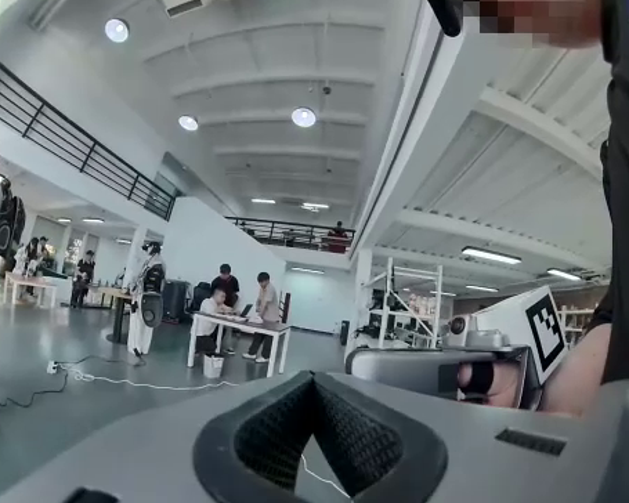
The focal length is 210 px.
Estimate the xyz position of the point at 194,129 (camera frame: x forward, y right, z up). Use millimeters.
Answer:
(4846, -3213, 3381)

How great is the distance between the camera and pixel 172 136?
541.5 cm

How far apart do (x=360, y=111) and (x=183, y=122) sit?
4648 millimetres

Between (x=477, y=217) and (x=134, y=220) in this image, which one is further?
(x=134, y=220)

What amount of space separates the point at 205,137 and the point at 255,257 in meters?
4.975

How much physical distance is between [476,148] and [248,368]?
12.545ft

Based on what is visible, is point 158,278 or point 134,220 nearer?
point 158,278

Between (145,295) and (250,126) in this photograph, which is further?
(250,126)

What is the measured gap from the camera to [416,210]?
286.0 centimetres

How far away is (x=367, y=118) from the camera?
5.201 m

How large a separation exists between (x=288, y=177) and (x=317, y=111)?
3.563 meters

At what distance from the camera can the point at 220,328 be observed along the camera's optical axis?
302.4 centimetres

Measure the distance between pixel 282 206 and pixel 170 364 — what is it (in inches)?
359.46

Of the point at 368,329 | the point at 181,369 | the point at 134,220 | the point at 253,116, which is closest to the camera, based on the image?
the point at 181,369

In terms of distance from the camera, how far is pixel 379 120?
4778mm

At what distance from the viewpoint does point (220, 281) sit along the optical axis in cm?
330.6

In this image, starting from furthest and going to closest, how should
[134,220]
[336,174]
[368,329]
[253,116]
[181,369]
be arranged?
[336,174] > [253,116] > [134,220] > [368,329] > [181,369]

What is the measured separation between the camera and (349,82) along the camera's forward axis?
423.8cm

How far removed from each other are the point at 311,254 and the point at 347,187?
3786mm

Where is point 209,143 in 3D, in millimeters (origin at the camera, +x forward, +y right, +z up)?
(6806, -3788, 4030)

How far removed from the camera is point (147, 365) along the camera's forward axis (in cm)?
191.3

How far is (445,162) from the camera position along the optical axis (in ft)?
6.031

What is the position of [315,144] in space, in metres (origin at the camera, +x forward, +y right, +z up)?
(6.580, 0.051, 3.542)
